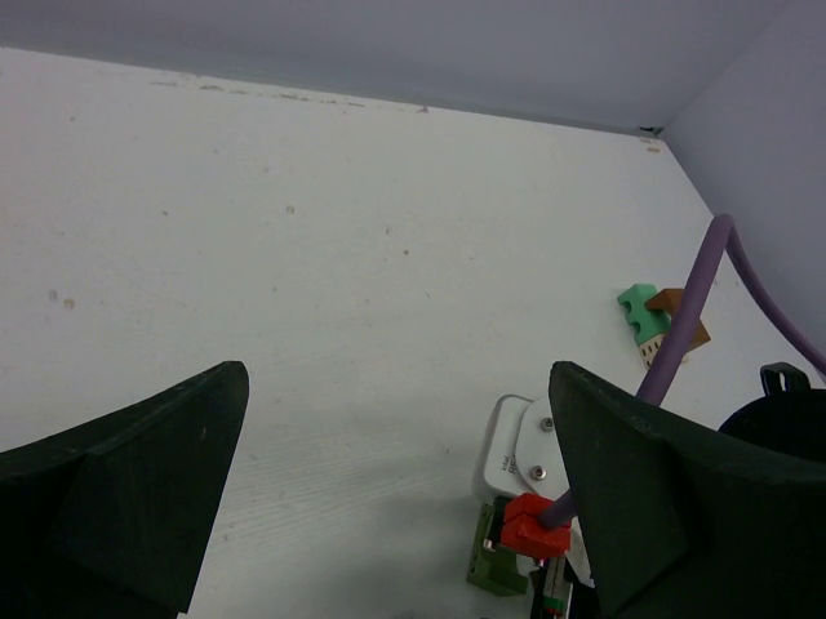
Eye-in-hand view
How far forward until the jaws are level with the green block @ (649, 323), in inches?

roughly 10.1 inches

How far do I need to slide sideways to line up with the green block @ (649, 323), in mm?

248 millimeters to the right

